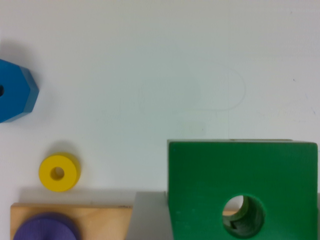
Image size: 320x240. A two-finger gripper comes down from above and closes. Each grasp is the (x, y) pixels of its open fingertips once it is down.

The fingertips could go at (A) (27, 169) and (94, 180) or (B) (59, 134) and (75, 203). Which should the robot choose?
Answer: A

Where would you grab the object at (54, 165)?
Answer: [[45, 148], [78, 193]]

